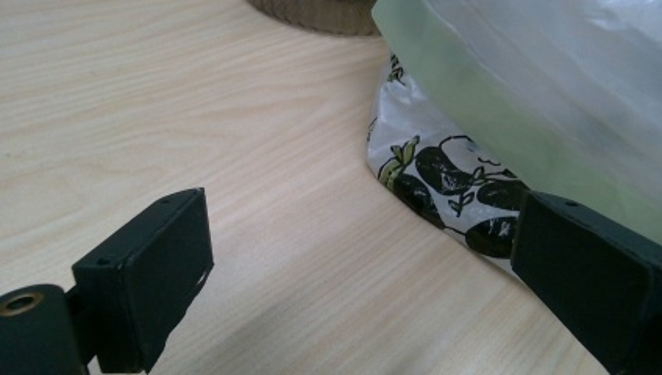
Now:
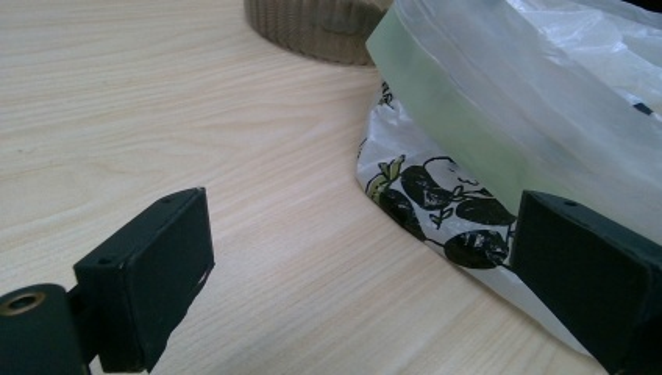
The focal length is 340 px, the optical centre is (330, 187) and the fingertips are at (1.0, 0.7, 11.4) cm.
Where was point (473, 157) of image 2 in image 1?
[497, 139]
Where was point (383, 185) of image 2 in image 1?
[396, 170]
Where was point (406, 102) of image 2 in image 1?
[419, 78]
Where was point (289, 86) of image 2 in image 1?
[290, 64]
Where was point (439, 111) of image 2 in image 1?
[457, 88]
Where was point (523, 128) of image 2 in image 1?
[558, 105]
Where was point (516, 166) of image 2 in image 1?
[547, 147]
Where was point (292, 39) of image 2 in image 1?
[290, 11]
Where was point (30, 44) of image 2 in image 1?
[10, 34]
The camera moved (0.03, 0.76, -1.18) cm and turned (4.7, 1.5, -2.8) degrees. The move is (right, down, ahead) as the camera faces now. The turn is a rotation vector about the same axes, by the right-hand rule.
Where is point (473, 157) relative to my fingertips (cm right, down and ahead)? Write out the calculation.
Same point in image 1: (497, 139)
Lens distortion: small
Corrected for the turn = (497, 139) rotated by (-4.7, -1.5, 2.8) degrees = (486, 175)
Disparity in y = 175 - 157 = 18 px
Pixels from centre = 175 - 187 = -12 px
Depth = (focal length * move down - pixels from centre * move ahead) / disparity = (340 * 0.76 - (-12) * (-1.18)) / 18 = (258.4 - 14.16) / 18 = 244.24 / 18 = 13.6 cm
Right of the camera = (x - centre x) * depth / focal length = (473 - 330) * 13.6 / 340 = 5.7 cm
Down from the camera = (y - centre y) * depth / focal length = (157 - 187) * 13.6 / 340 = -1.2 cm
From the fingertips = (right, down, depth) - fingertips = (5.7, -1.2, 13.6) - (1.0, 0.7, 11.4) = (4.7, -1.9, 2.2) cm
Between the fingers? no
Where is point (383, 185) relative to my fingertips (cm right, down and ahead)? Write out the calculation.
Same point in image 1: (396, 170)
Lens distortion: small
Corrected for the turn = (396, 170) rotated by (-4.7, -1.5, 2.8) degrees = (387, 201)
Disparity in y = 201 - 185 = 16 px
Pixels from centre = 201 - 187 = 14 px
Depth = (focal length * move down - pixels from centre * move ahead) / disparity = (340 * 0.76 - 14 * (-1.18)) / 16 = (258.4 - (-16.52)) / 16 = 274.92 / 16 = 17.2 cm
Right of the camera = (x - centre x) * depth / focal length = (383 - 330) * 17.2 / 340 = 2.7 cm
Down from the camera = (y - centre y) * depth / focal length = (185 - 187) * 17.2 / 340 = -0.1 cm
From the fingertips = (right, down, depth) - fingertips = (2.7, -0.1, 17.2) - (1.0, 0.7, 11.4) = (1.7, -0.8, 5.8) cm
Between the fingers? no
